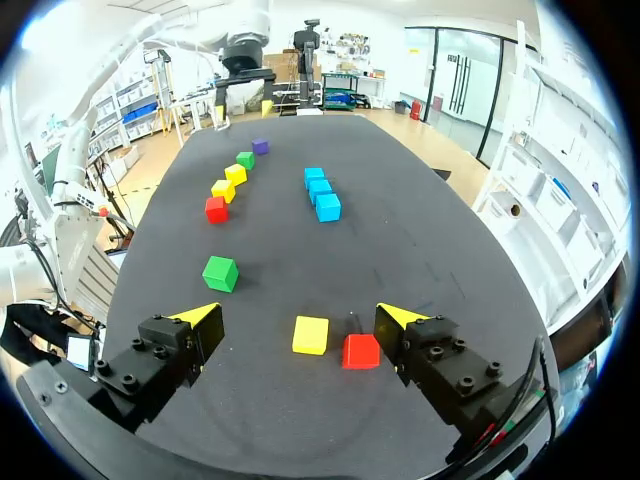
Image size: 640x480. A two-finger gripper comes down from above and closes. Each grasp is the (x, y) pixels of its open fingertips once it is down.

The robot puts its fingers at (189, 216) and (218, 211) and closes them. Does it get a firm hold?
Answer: No

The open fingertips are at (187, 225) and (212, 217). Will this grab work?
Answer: No

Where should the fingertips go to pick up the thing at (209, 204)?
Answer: [[204, 216], [234, 210]]

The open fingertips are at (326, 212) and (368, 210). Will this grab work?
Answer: No

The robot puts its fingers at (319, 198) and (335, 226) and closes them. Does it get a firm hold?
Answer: No

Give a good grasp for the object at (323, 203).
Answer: [[309, 213], [343, 210]]

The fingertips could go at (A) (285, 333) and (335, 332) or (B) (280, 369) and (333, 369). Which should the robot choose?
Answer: A

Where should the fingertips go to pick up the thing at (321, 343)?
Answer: [[284, 336], [335, 341]]

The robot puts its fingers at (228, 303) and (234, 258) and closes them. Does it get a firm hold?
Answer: Yes

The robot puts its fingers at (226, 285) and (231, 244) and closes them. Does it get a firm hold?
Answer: No

